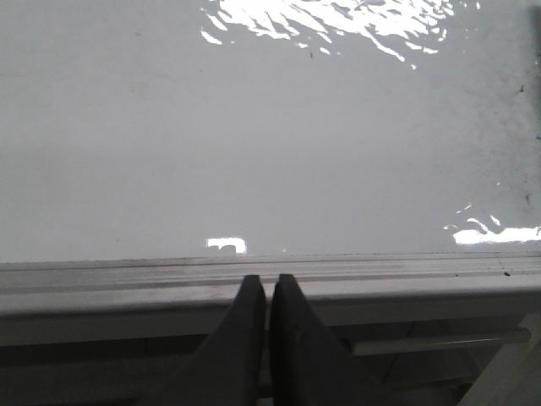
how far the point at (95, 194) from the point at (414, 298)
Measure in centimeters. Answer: 14.5cm
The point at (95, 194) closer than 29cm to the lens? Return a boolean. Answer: true
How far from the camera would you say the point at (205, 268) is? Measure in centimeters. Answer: 17.6cm
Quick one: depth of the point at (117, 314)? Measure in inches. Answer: 6.2in
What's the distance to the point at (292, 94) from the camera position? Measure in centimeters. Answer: 19.5cm
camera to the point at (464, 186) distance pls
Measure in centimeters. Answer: 21.0cm
